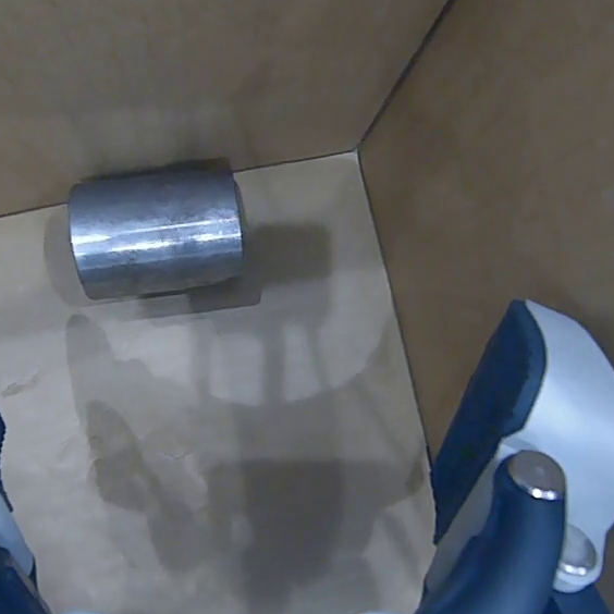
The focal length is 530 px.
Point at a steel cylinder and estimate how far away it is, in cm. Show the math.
Position in the image: (157, 237)
Edges: (71, 247), (244, 217)
Size in pixels = sqrt((244 - 71)**2 + (247 - 217)**2) = 176 px
Actual size ~ 5.2 cm
Distance from the camera = focal length * actual size / size in pixels = 530 * 5.2 / 176 = 15.7 cm
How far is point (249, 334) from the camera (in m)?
0.190
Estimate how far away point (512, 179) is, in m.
0.111
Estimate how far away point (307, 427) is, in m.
0.187
